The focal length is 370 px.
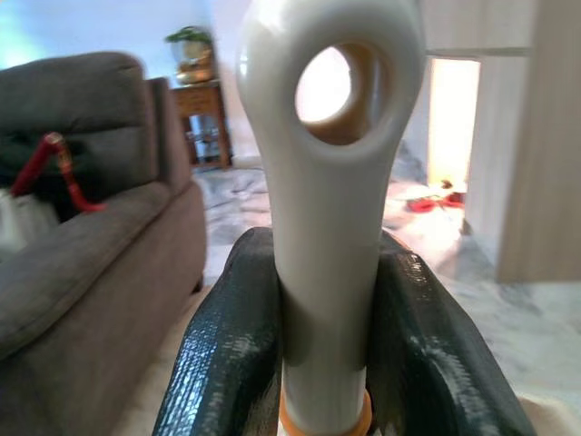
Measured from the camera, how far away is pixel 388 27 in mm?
66

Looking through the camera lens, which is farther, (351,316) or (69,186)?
(69,186)

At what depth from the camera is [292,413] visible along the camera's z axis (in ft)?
0.296

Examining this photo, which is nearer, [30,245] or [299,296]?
[299,296]

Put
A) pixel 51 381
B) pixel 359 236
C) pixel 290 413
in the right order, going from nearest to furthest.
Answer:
pixel 359 236, pixel 290 413, pixel 51 381

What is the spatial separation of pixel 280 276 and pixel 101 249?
869 millimetres

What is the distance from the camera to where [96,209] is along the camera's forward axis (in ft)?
3.053

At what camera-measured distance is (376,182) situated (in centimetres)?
6.1

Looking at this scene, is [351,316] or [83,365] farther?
[83,365]

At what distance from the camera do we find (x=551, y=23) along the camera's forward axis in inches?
37.65

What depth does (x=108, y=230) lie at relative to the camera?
0.864 m

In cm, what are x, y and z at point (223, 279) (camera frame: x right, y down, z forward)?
(-1.3, 1.2, 7.3)

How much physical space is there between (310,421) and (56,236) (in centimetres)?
92.9

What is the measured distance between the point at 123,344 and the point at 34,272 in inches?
9.79

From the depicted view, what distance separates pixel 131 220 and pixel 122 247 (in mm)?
83

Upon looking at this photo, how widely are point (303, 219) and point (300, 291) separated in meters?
0.015

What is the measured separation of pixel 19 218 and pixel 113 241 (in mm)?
299

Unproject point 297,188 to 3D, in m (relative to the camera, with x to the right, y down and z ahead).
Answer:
(0.001, -0.005, 0.061)

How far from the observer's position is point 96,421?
0.816 m

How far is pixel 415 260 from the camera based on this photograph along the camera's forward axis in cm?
7.7

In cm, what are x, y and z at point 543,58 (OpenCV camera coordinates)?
(68.2, -43.0, 100.1)

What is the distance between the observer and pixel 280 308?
0.067m

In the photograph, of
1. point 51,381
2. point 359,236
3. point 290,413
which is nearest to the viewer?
point 359,236
